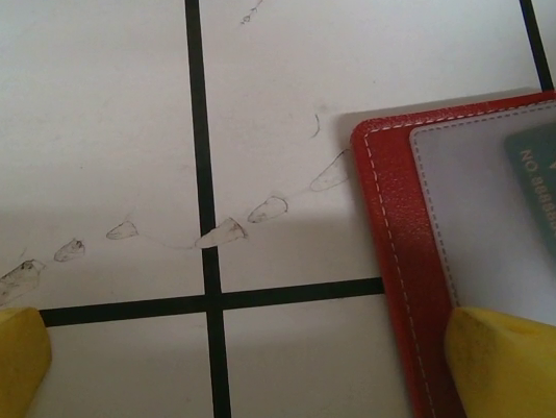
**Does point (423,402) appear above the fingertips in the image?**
no

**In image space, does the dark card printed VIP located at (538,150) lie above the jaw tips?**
yes

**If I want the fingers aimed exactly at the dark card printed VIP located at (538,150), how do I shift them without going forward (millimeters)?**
right: 75 millimetres; up: 32 millimetres

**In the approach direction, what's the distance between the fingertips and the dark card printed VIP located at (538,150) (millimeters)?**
27 millimetres

